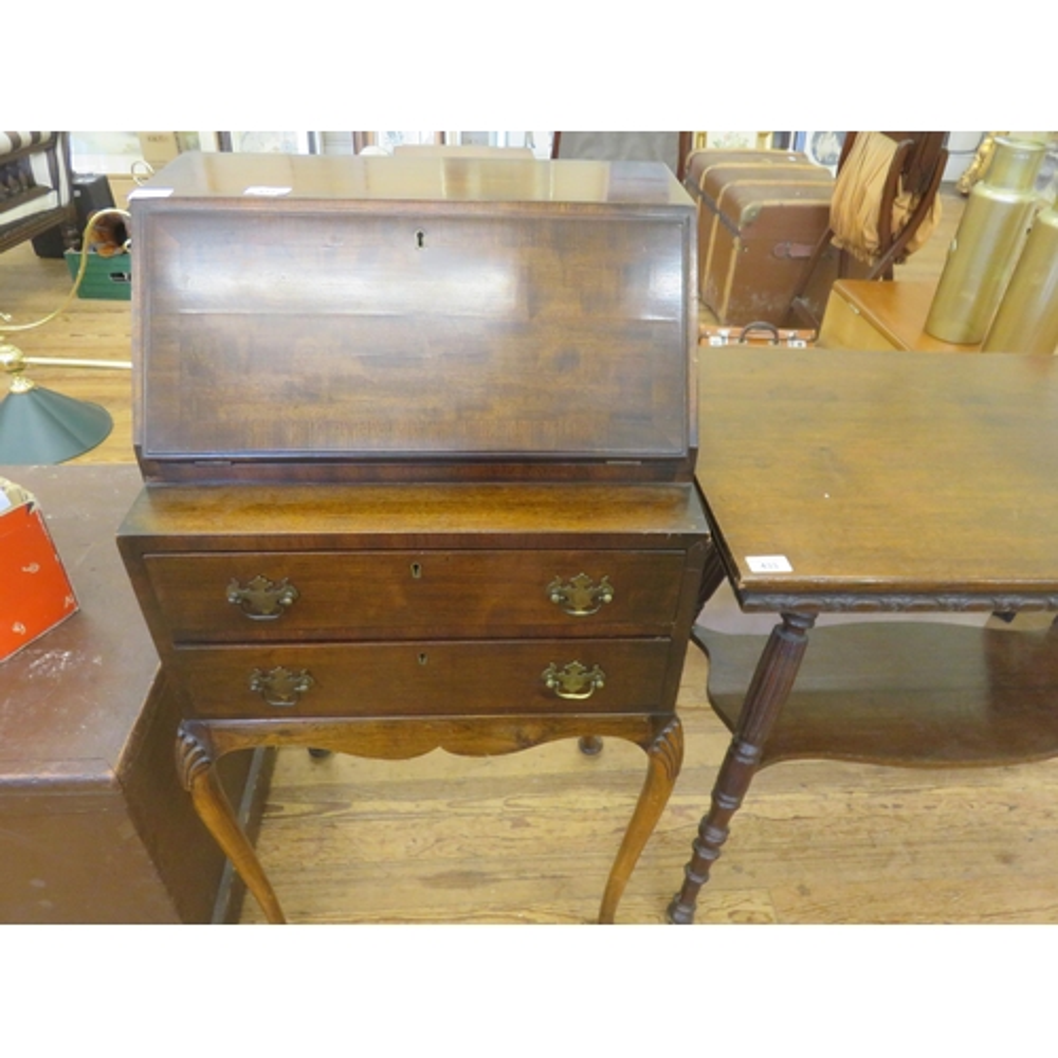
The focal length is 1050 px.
The distance from the camera to the mahogany writing bureau is 135 cm.
The extra depth of the brass canister at <987, 244> over the slant front desk lid at <411, 320> is 82 cm.
The estimated depth of the surface at <451, 352> from the camera is 135 cm.
The camera sees the surface at <690, 555> at a depth of 133 cm.
The depth of the surface at <403, 542> is 129 cm.
The camera is separated from the surface at <155, 316> by 133 cm.
